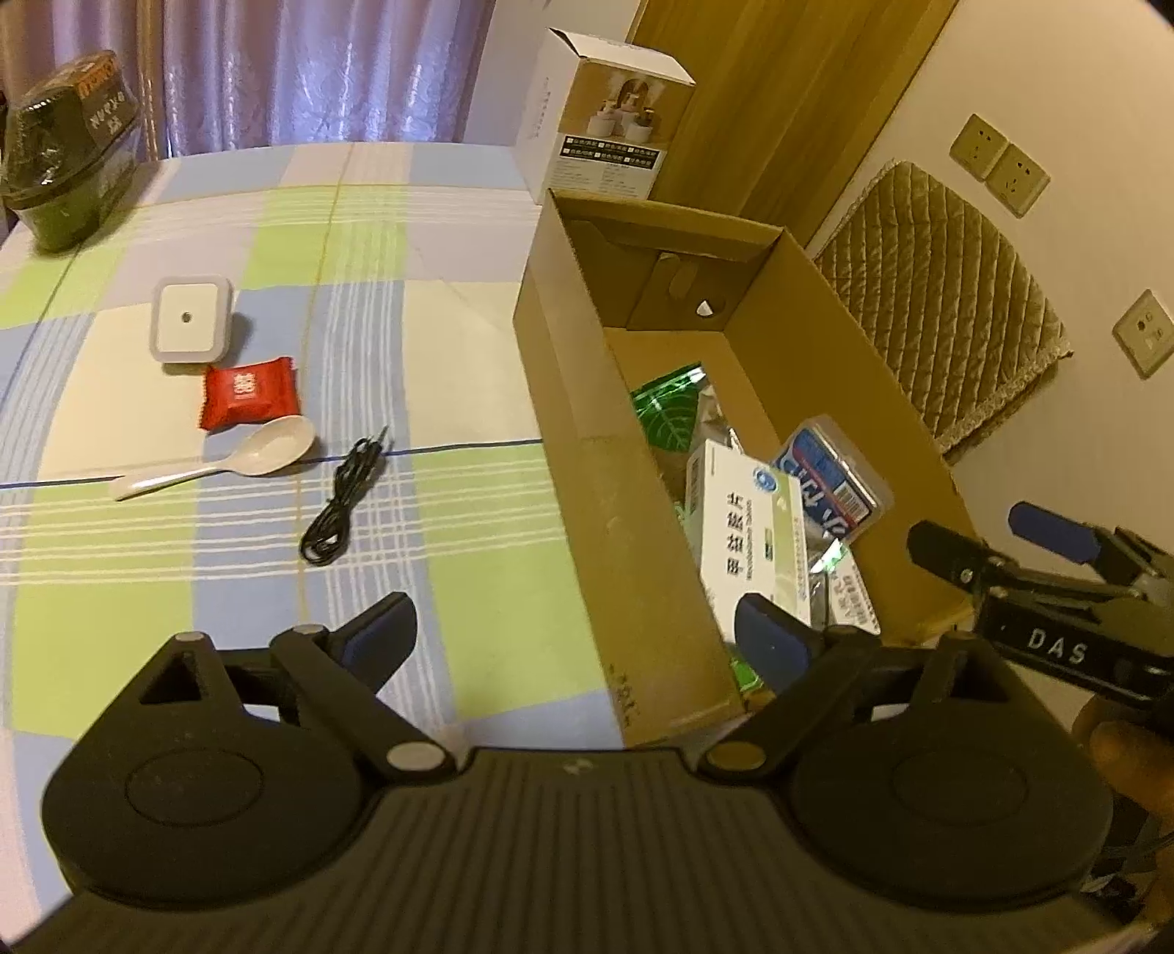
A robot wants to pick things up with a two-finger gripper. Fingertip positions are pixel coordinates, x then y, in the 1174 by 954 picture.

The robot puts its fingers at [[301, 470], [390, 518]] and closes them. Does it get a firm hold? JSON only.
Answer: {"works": false, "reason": "blocked"}

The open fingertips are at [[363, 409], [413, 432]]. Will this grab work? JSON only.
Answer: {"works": false, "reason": "misses"}

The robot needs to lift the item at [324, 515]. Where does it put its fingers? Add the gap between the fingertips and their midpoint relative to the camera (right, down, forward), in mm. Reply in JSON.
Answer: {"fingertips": [[319, 474], [373, 500]], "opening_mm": 39, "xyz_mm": [-142, 11, 317]}

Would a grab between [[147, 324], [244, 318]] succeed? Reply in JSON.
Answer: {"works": true}

